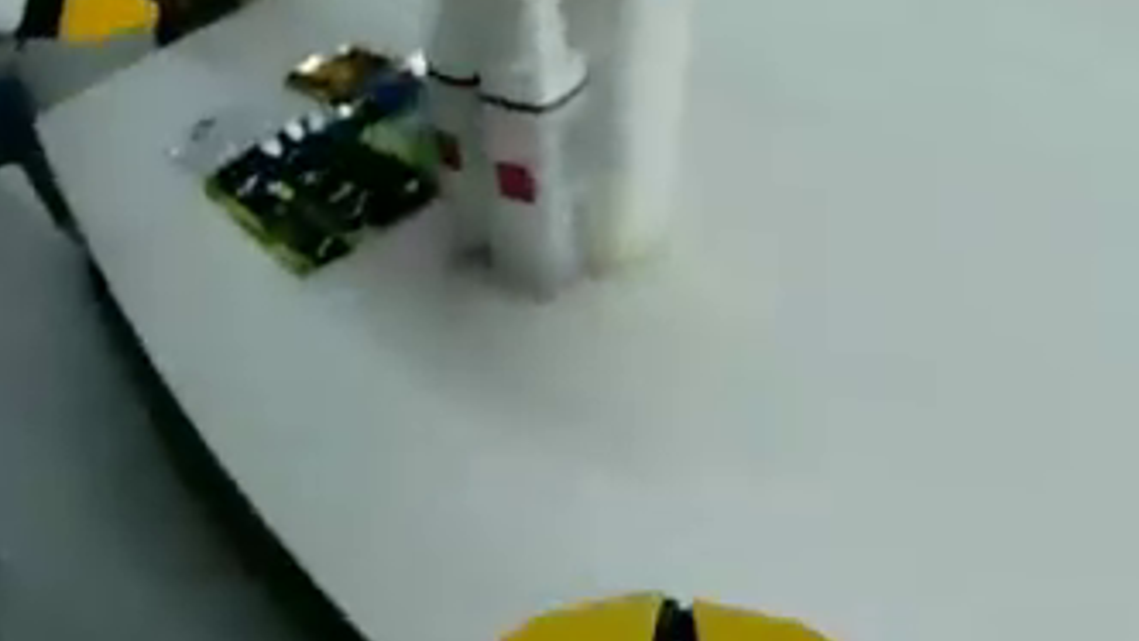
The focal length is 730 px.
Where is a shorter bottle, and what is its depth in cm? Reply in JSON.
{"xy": [536, 80], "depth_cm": 21.8}
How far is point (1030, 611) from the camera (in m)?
0.18
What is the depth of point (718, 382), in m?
0.25
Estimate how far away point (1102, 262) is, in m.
0.32
